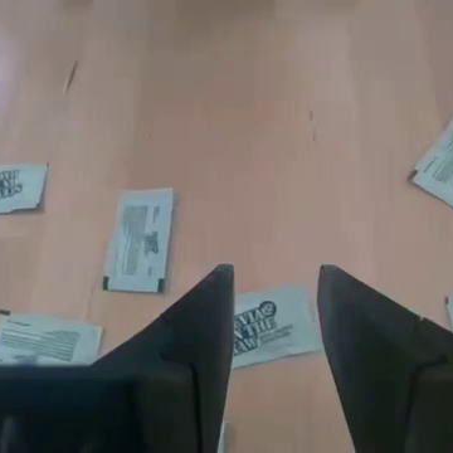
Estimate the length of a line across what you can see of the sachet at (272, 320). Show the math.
Physical size ≈ 3.4 cm
Opposite edges: (267, 290), (279, 358)
Size in pixels = √((279 - 267)² + (358 - 290)²) = 69 px
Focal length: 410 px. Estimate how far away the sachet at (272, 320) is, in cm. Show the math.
Depth = focal length × physical size / size in pixels = 410 × 3.4 / 69 = 20.2 cm
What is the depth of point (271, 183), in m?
0.237
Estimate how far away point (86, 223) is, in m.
0.241
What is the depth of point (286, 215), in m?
0.228
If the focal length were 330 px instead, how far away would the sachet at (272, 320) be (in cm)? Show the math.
Depth = focal length × physical size / size in pixels = 330 × 3.4 / 69 = 16.3 cm
